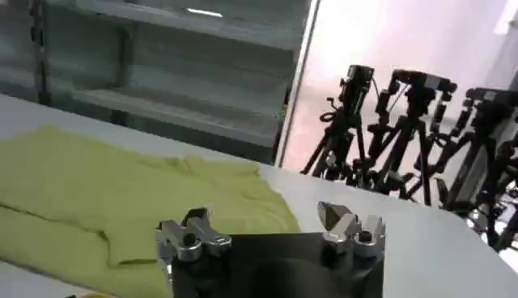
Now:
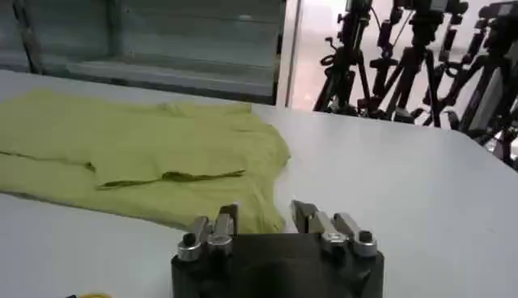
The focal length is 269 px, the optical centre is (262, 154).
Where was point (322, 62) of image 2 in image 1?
[321, 118]
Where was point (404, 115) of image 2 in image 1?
[396, 177]
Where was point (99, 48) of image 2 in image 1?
[106, 77]
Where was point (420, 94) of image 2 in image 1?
[412, 159]
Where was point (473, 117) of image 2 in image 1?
[460, 188]
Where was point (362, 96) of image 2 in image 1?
[357, 156]
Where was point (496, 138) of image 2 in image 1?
[480, 209]
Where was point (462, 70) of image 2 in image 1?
[451, 142]
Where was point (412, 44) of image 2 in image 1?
[406, 114]
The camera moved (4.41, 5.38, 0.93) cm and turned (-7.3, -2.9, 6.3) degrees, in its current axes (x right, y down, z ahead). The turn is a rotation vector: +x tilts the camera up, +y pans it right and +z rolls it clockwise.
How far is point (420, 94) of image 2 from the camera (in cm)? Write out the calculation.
Match in image 1: (412, 159)
Lens distortion: small
Without the rotation = (412, 159) rotated by (7.3, 2.9, -6.3) degrees = (430, 106)
Parallax in y = 106 − 94 = 12 px
Pixels from centre = 106 − 154 = -48 px
Depth = (focal length × move down − pixels from centre × move ahead) ÷ parallax = (269 × 5.38 − (-48) × 0.93) ÷ 12 = (1447.22 − (-44.64)) ÷ 12 = 1491.86 ÷ 12 = 124.3 cm
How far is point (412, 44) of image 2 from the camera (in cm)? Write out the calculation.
Match in image 1: (406, 114)
Lens distortion: small
Without the rotation = (406, 114) rotated by (7.3, 2.9, -6.3) degrees = (421, 59)
Parallax in y = 59 − 44 = 15 px
Pixels from centre = 59 − 154 = -95 px
Depth = (focal length × move down − pixels from centre × move ahead) ÷ parallax = (269 × 5.38 − (-95) × 0.93) ÷ 15 = (1447.22 − (-88.35)) ÷ 15 = 1535.57 ÷ 15 = 102.4 cm
